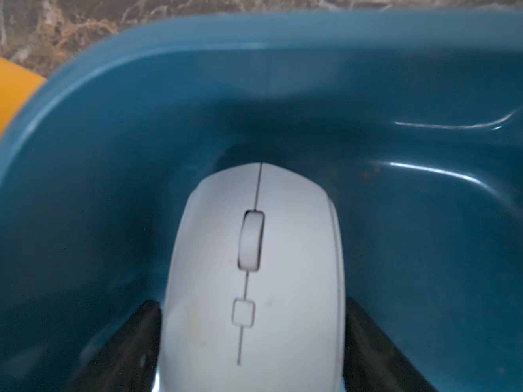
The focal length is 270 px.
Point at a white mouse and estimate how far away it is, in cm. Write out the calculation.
Position in the image: (254, 333)
Edge pixels: (167, 281), (343, 281)
Size in the image = 343 − 167 = 176 px
Actual size ≈ 5.2 cm
Distance from the camera = focal length × actual size ÷ size in the image = 270 × 5.2 ÷ 176 = 8.0 cm
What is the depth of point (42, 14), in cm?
13.8
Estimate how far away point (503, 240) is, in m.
0.088
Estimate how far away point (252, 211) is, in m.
0.082
